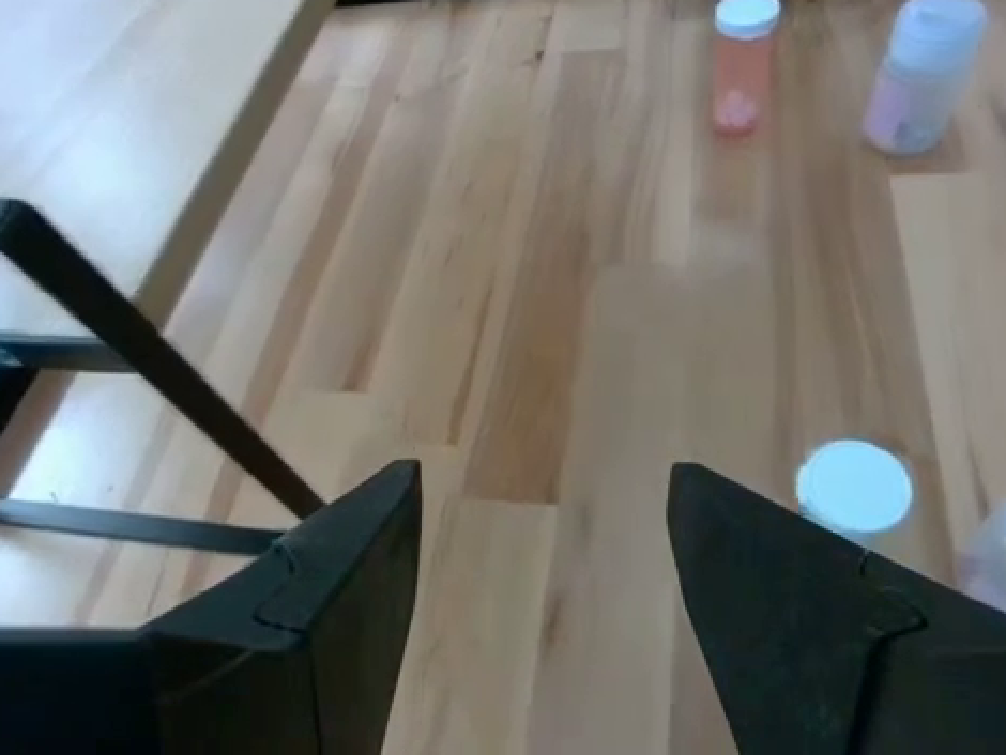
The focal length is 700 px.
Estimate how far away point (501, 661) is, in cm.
23.1
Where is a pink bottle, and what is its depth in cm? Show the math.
Location: (735, 82)
Edge pixels: (715, 62), (771, 65)
Apparent span = √((771 - 715)² + (65 - 62)²) = 56 px
Physical span ≈ 2.5 cm
Distance = focal length × physical span / apparent span = 700 × 2.5 / 56 = 31.2 cm
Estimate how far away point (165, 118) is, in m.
0.19
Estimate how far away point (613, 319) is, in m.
0.30
